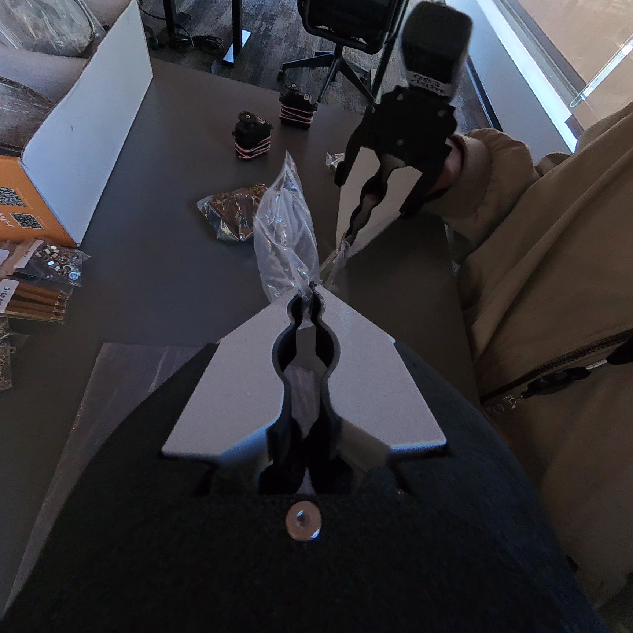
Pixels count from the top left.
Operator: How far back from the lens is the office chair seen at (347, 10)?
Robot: Roughly 158.3 centimetres
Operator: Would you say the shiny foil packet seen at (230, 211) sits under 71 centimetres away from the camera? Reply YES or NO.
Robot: YES
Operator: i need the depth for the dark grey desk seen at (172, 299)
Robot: Roughly 26.5 centimetres
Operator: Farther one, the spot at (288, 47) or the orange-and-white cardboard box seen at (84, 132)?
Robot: The spot at (288, 47)
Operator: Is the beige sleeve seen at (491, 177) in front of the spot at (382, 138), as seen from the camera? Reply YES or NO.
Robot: NO
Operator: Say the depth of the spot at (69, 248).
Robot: Roughly 25.3 centimetres
